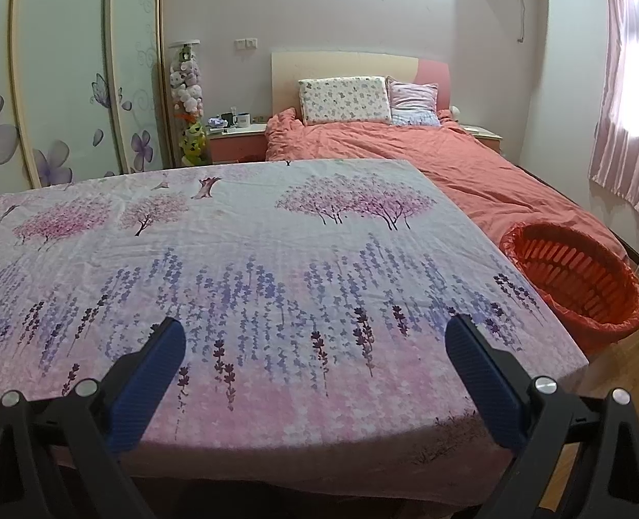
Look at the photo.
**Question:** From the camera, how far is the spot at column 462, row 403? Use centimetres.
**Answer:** 21.3 centimetres

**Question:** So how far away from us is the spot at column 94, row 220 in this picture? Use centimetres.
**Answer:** 43.7 centimetres

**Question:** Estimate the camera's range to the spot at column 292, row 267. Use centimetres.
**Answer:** 35.6 centimetres

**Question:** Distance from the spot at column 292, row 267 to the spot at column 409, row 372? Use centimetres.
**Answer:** 17.6 centimetres

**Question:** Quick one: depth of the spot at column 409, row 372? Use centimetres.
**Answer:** 24.2 centimetres

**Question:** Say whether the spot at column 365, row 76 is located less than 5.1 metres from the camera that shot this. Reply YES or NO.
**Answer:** YES

